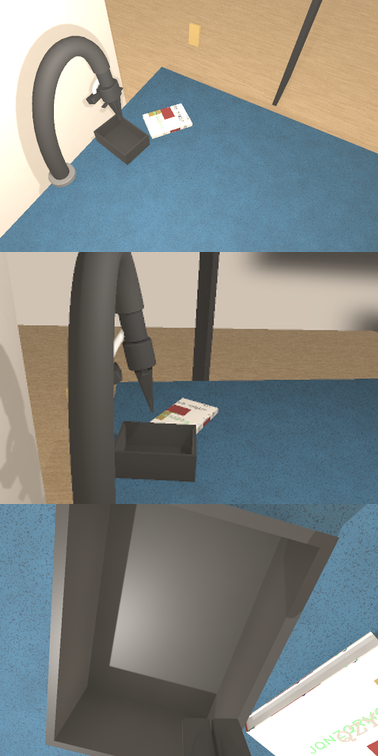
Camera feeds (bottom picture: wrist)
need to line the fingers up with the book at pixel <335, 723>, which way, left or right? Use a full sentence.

Relative to my fingers, the book at pixel <335, 723> is on my right.

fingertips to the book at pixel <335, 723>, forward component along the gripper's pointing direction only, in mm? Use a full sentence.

Depth-wise, along the approach, the book at pixel <335, 723> lies in front of the fingers by 106 millimetres.

